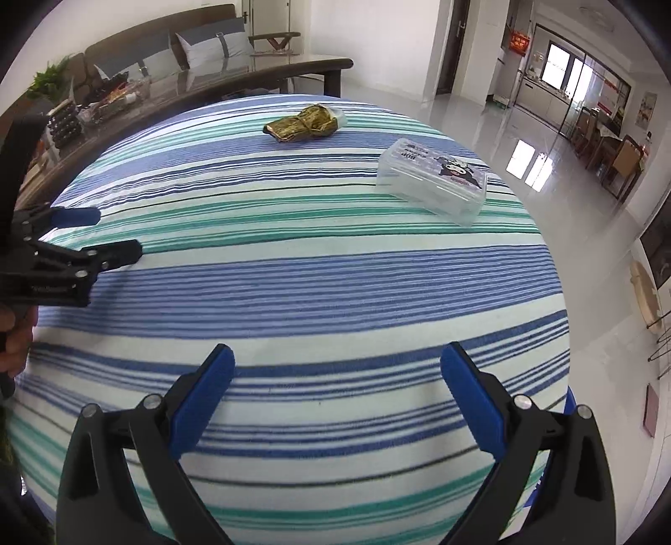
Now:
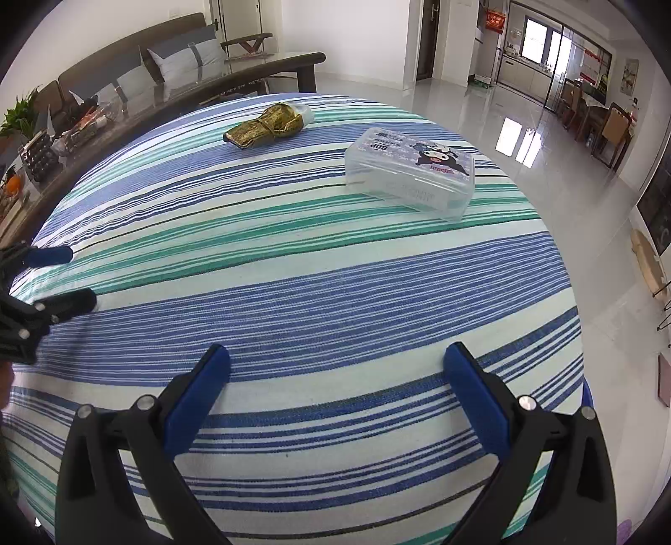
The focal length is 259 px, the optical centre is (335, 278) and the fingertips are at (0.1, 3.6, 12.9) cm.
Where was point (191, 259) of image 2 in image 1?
[233, 231]
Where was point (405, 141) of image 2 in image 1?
[430, 154]
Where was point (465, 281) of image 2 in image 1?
[472, 274]
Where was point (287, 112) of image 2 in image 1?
[324, 113]
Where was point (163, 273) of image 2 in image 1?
[205, 240]
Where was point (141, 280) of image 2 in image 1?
[182, 244]
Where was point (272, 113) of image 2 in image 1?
[310, 113]
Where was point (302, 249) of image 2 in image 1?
[336, 233]
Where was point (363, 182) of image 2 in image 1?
[391, 185]
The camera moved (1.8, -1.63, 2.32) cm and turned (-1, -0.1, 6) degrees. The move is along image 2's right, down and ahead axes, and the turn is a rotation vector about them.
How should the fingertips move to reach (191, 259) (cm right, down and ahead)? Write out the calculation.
Match in image 1: (233, 231)
Lens distortion: too large to triangulate
Estimated depth ≈ 14.7 cm
Right of the camera ≈ -9.2 cm
Down from the camera ≈ -1.2 cm
From the fingertips = (right, down, depth) - fingertips = (-9.2, -1.2, 14.7) - (0.1, 3.6, 12.9) = (-9.3, -4.8, 1.8) cm
Between the fingers? no
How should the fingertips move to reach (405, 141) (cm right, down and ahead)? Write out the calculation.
Match in image 1: (430, 154)
Lens distortion: too large to triangulate
Estimated depth ≈ 16.8 cm
Right of the camera ≈ 5.3 cm
Down from the camera ≈ -10.1 cm
From the fingertips = (right, down, depth) - fingertips = (5.3, -10.1, 16.8) - (0.1, 3.6, 12.9) = (5.2, -13.7, 3.9) cm
Between the fingers? no
